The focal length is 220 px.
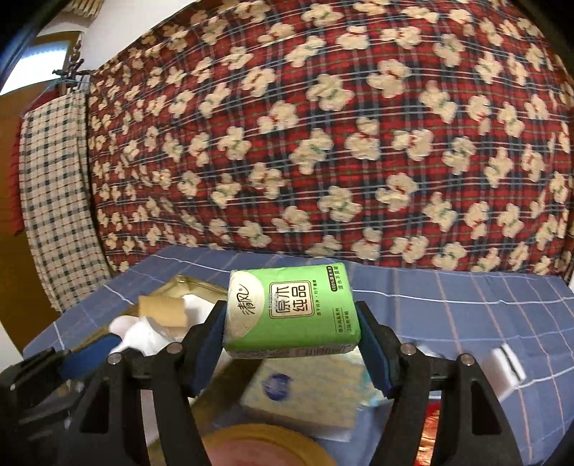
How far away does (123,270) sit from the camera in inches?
29.64

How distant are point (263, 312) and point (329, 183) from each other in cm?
32.6

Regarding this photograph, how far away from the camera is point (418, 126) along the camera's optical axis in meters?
0.286

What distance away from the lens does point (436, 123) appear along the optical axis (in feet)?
0.893

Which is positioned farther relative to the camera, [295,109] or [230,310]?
[295,109]

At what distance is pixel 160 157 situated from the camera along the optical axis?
18.61 inches

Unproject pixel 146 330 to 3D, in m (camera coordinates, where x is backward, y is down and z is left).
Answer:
(-0.108, 0.052, 0.088)

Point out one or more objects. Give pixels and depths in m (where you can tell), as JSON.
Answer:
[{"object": "red pouch", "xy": [431, 429]}, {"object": "yellow-patterned tissue pack", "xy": [304, 394], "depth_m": 0.146}, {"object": "green tissue pack", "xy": [292, 309], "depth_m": 0.106}, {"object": "round gold lid", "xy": [258, 448]}, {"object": "white block", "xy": [502, 369]}, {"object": "blue checked cloth", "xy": [466, 305], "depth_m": 0.273}]

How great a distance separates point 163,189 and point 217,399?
0.536 meters

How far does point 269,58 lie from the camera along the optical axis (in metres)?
0.312

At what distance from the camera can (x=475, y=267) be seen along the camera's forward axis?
0.351 meters

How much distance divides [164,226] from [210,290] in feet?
1.417

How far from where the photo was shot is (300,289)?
0.374 ft

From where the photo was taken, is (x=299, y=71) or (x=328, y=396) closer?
(x=328, y=396)

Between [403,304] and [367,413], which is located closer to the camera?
[367,413]

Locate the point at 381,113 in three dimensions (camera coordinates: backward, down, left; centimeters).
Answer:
(-29.6, -22.3, -15.3)

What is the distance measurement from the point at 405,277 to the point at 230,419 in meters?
0.365

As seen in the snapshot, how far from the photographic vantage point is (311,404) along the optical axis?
137 millimetres
